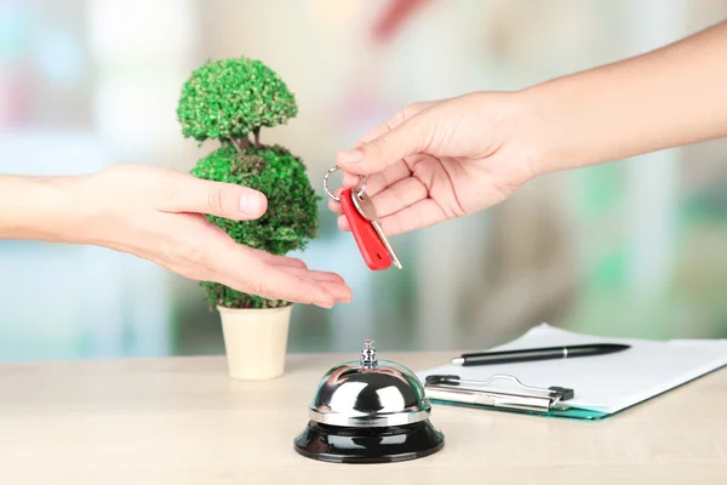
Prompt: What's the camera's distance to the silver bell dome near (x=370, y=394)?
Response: The camera is 94.6 centimeters from the silver bell dome near (x=370, y=394).

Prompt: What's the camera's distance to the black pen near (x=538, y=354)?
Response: The camera is 117.6 centimeters from the black pen near (x=538, y=354).

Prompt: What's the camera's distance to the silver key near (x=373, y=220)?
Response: The camera is 105.7 centimeters from the silver key near (x=373, y=220).

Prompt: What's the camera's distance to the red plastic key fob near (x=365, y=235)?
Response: The camera is 104.4 centimeters from the red plastic key fob near (x=365, y=235).

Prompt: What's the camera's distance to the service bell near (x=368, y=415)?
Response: The camera is 94.2 centimeters from the service bell near (x=368, y=415).

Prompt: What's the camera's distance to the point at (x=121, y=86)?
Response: The camera is 140.1 centimeters from the point at (x=121, y=86).

